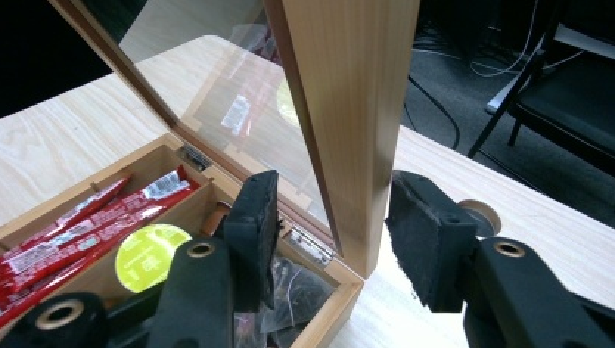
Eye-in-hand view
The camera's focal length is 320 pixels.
(1) distance camera point (612,142)
Use cm.
Solution: around 76.8 centimeters
(2) distance camera point (83,213)
Use cm.
Solution: around 24.6 centimeters
(3) distance camera point (83,248)
Use cm.
Solution: around 22.4 centimeters
(4) distance camera point (134,328)
Use cm.
Solution: around 6.1 centimeters
(5) distance camera point (154,142)
Use cm.
Solution: around 30.0 centimeters
(6) distance camera point (14,149)
Use cm.
Solution: around 38.6 centimeters
(7) So is point (372,137) further from the camera than 10 centimeters, would you say? Answer yes or no.
Solution: no
(8) What's the spatial distance between point (14,149) and point (154,142)? Use cm.
Solution: around 23.0 centimeters
